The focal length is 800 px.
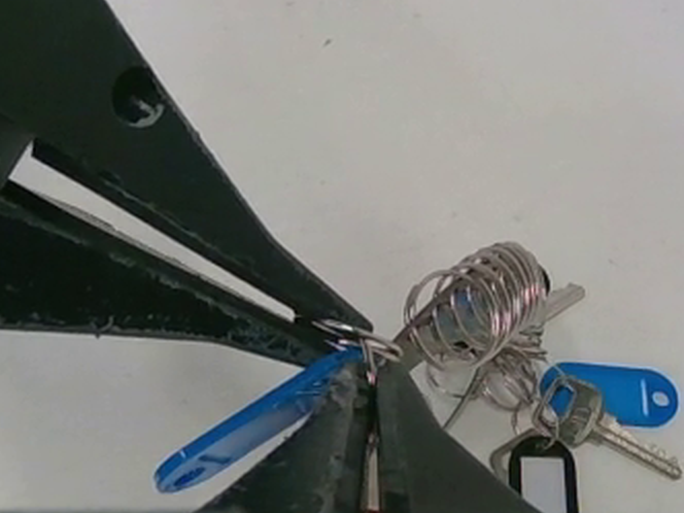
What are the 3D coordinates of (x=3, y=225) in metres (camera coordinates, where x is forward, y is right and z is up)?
(0.101, -0.042, 0.004)

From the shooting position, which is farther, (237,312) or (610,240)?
(610,240)

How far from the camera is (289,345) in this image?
0.490ft

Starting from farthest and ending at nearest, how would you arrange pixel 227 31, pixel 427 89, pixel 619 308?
pixel 227 31, pixel 427 89, pixel 619 308

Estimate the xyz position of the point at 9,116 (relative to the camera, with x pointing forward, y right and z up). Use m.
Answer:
(0.094, -0.038, 0.016)

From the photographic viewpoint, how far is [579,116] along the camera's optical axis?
0.362 metres

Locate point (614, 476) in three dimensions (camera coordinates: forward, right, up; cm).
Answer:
(26.2, 9.2, -7.4)

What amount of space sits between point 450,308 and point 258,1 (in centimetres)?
27.1

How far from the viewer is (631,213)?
0.328 m

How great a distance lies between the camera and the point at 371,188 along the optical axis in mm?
339

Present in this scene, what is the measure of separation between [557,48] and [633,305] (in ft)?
0.488

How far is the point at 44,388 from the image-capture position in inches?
11.32

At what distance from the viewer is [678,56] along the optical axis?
0.384m

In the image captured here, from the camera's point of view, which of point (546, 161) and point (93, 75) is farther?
point (546, 161)

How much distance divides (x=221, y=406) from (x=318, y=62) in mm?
181

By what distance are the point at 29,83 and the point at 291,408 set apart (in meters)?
0.080

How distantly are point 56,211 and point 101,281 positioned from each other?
0.012 metres

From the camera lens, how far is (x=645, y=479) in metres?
0.261

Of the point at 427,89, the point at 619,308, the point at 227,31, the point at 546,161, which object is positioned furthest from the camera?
the point at 227,31

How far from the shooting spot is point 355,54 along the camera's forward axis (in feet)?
1.275

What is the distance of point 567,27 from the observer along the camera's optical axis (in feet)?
1.306

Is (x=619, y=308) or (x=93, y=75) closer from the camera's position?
(x=93, y=75)
